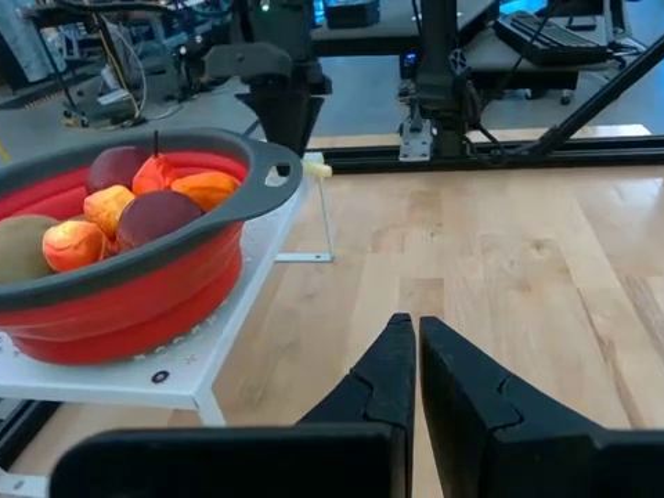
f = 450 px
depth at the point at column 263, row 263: 32.5 centimetres
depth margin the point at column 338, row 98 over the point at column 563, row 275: 347.0 centimetres
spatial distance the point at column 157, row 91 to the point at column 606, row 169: 481.5 centimetres
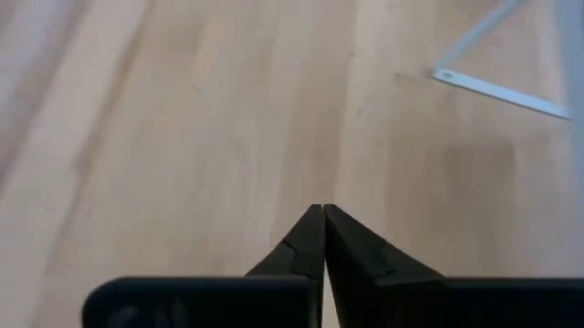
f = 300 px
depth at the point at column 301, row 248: 7.0 centimetres
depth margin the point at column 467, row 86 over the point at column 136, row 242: 10.4 centimetres
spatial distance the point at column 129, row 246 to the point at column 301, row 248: 18.3 centimetres
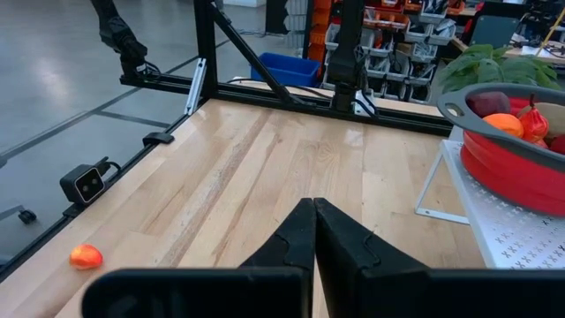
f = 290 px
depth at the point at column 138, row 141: 215.7 centimetres
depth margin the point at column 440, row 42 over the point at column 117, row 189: 153.0 centimetres
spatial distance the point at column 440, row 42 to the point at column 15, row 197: 288.3 centimetres
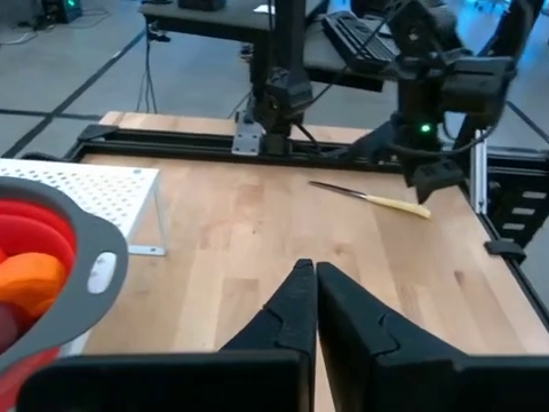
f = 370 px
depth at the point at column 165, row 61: 347.4 centimetres
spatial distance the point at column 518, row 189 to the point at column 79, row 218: 79.0 centimetres
